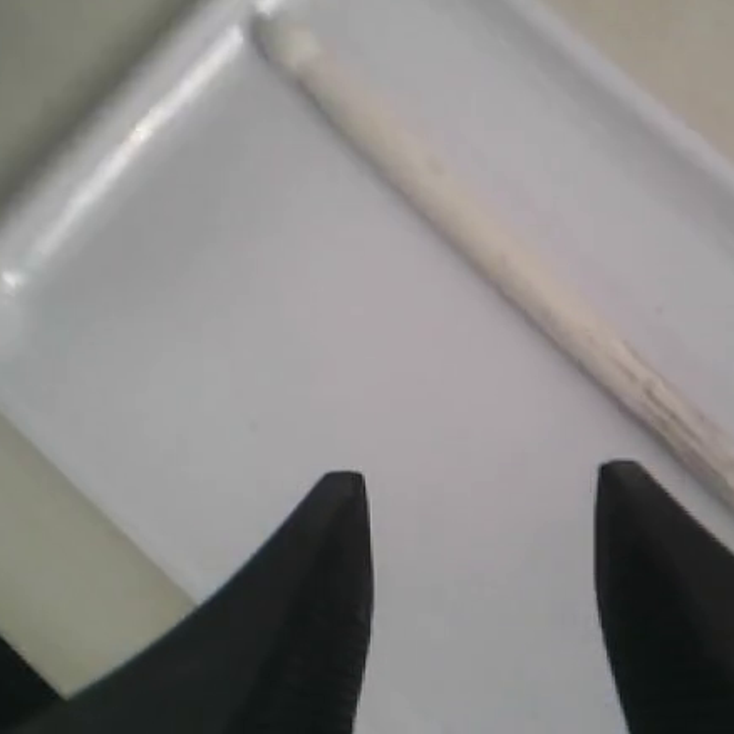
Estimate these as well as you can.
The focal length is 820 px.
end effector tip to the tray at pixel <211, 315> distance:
6.2 inches.
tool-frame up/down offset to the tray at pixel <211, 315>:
Down: 0.8 inches.
